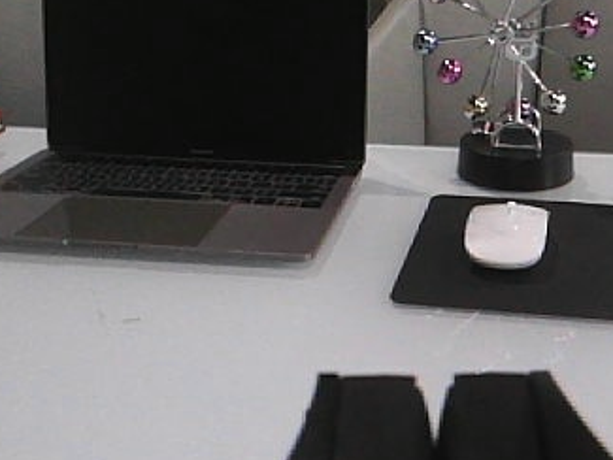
- Farther one, pixel (308,234) or pixel (29,449)?
- Pixel (308,234) is further away.
- In the actual world, pixel (308,234) is how far from pixel (14,242) (cm)?
- Approximately 21.1 cm.
- Give me the range from the camera to pixel (244,200). Use cm.
- I'd estimate 76.5 cm.
- does pixel (508,315) sit further than 100 cm away from the lens
- Nope
- Camera-to-pixel (14,242) range (cm)?
- 70.6 cm or so.
- quick q: pixel (521,36) under 100 cm from the cam?
- Yep
- Range to pixel (159,261) (cm)?
- 68.1 cm, roughly.
